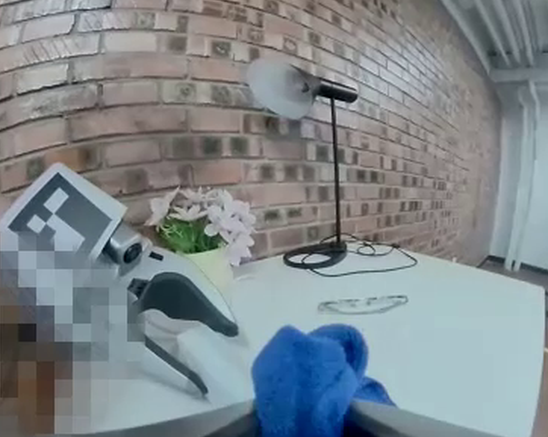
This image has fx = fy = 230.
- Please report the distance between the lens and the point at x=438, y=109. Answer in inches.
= 43.5
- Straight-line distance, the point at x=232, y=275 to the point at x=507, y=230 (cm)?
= 375.0
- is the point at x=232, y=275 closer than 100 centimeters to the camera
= Yes
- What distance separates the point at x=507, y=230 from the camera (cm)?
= 223.8
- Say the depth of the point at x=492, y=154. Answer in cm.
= 200.6
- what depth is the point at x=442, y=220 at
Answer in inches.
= 50.2
